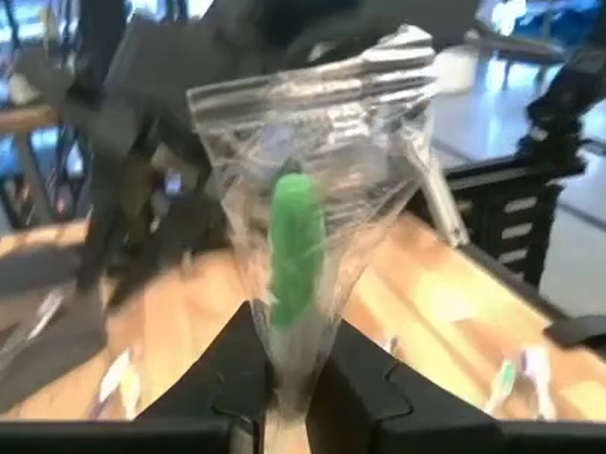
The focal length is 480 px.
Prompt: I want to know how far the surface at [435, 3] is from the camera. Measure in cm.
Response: 20.3cm

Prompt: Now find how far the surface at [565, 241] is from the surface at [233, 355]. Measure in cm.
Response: 242.3cm

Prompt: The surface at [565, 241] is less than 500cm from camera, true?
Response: yes

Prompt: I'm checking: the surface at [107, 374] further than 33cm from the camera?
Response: yes

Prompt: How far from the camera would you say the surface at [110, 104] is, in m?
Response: 0.219m

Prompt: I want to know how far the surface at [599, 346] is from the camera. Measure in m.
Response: 0.426m

